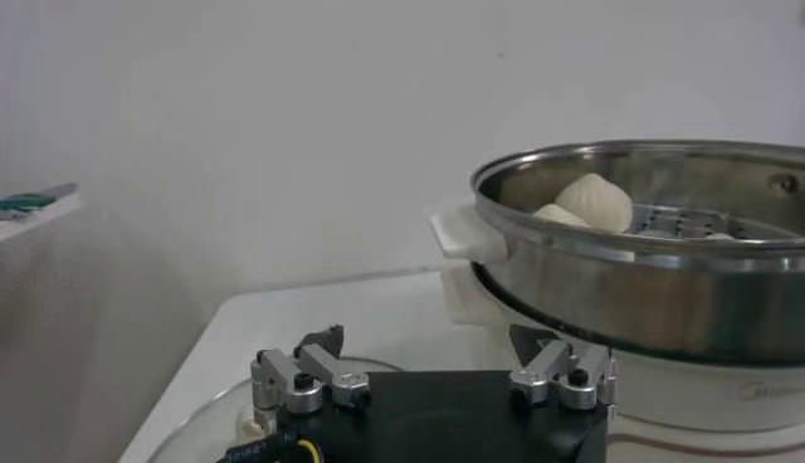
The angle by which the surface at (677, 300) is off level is 89°.
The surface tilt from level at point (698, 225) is 7°.
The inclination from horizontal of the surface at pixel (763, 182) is 87°.
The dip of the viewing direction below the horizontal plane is 21°.
